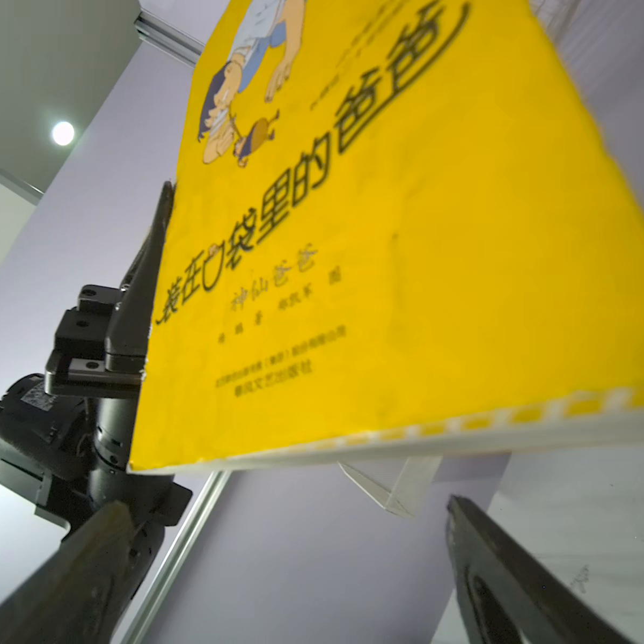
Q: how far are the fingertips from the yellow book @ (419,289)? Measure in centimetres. roughly 6.9 centimetres
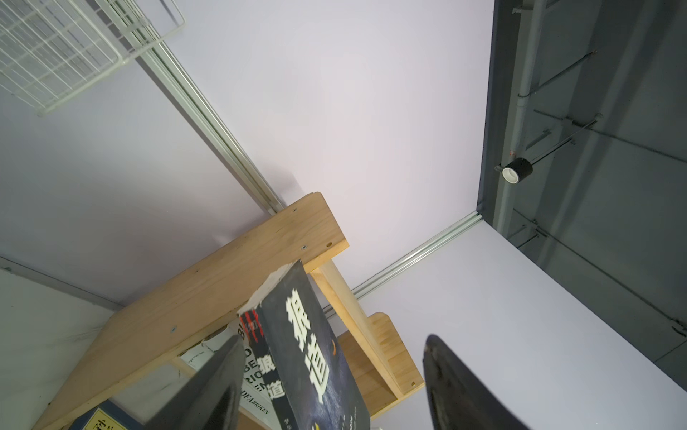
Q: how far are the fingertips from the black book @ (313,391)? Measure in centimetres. roughly 14.7 centimetres
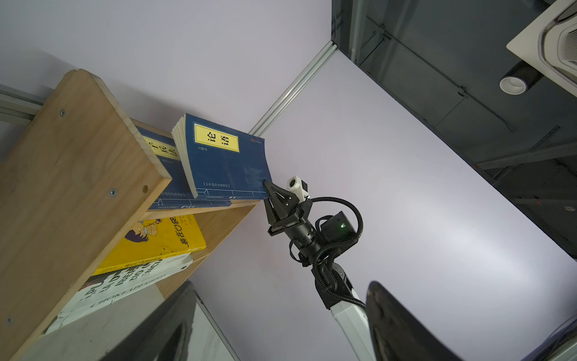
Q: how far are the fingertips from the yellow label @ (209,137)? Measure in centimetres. roughly 30.6 centimetres
